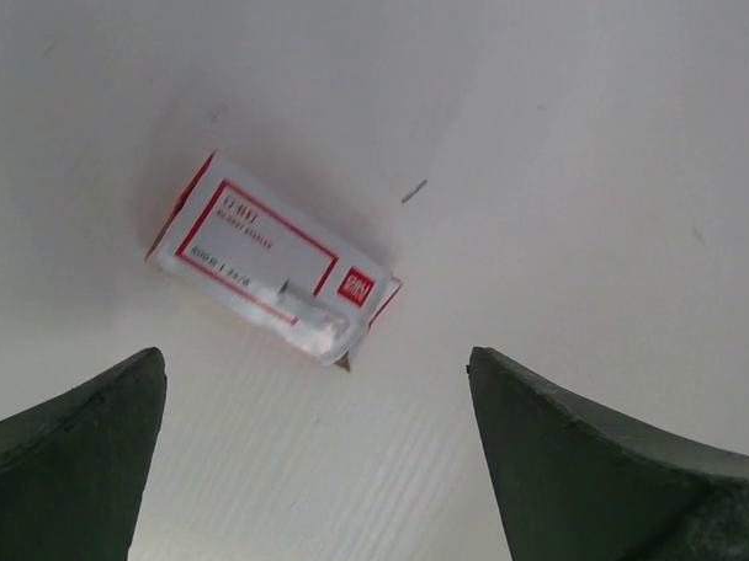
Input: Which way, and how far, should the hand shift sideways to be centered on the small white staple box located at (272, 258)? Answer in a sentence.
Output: My estimate is 0.5 inches to the left.
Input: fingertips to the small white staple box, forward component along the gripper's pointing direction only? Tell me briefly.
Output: Still 1.1 inches.
